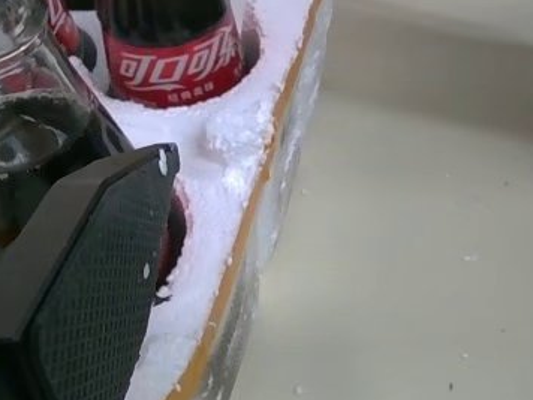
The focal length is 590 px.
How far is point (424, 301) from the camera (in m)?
0.257
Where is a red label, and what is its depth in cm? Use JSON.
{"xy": [192, 72], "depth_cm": 20.9}
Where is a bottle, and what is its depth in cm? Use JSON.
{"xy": [171, 38], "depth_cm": 20.2}
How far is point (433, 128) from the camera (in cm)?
32.5
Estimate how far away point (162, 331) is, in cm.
14.0
